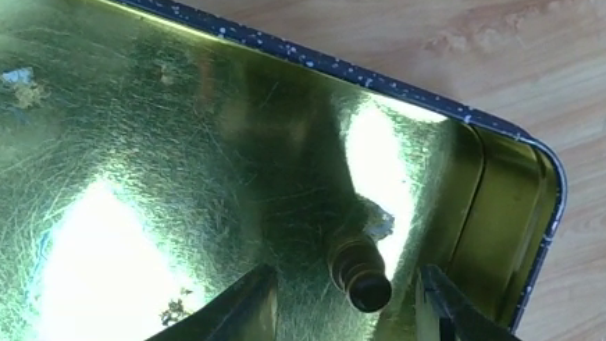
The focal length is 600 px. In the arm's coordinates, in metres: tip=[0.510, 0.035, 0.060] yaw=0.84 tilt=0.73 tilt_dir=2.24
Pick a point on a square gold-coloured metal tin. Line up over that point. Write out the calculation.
Square gold-coloured metal tin: at (70, 148)
Going straight down, the gripper lands at: (338, 259)
Gap right in the picture ≈ -0.071 m
Gap up in the picture ≈ 0.032 m
Picture right, in the arm's axes = (cos(yaw), sin(yaw)) = (cos(0.84), sin(0.84)) = (0.667, 0.745)
Picture up, in the arm's axes = (-sin(yaw), cos(yaw)) = (-0.745, 0.667)
Move = gap right × picture right + gap up × picture up = -0.071 × (0.667, 0.745) + 0.032 × (-0.745, 0.667) = (-0.071, -0.032) m
New position = tip + move = (0.510, 0.035) + (-0.071, -0.032) = (0.439, 0.003) m
Distance to move = √((-0.071)² + (-0.032)²) = 0.078 m
Lined up already (within 0.02 m)? 0.078 ≥ 0.02, so no
